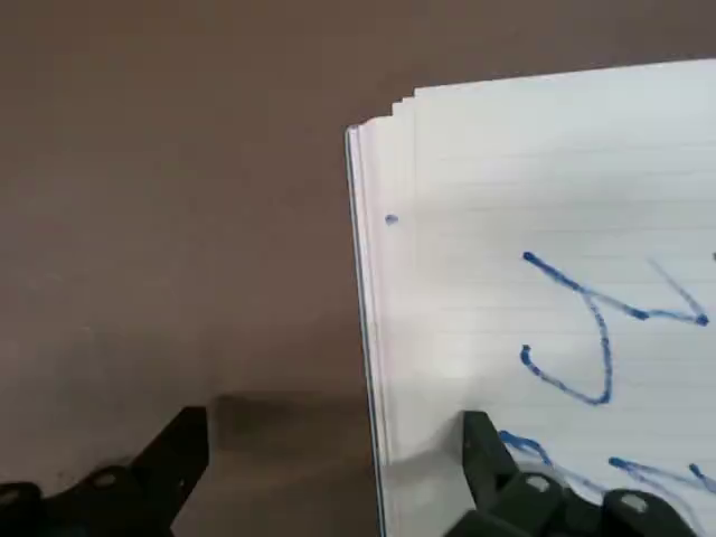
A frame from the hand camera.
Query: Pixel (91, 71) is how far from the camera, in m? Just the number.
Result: 0.153
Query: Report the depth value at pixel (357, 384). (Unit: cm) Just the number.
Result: 15.0
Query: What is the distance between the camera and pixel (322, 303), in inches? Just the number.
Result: 5.9
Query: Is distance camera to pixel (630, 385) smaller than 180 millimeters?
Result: Yes
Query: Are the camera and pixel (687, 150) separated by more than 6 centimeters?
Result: Yes
